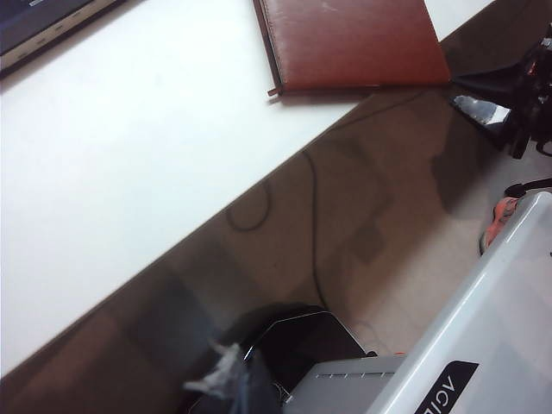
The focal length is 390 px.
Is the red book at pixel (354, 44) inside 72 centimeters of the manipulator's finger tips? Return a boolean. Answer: True
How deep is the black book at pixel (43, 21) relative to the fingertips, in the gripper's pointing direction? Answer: 27.6 centimeters.
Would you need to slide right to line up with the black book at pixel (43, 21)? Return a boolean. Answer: False
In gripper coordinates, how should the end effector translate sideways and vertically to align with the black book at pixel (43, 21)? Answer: 18.3 centimeters left and 5.9 centimeters up.
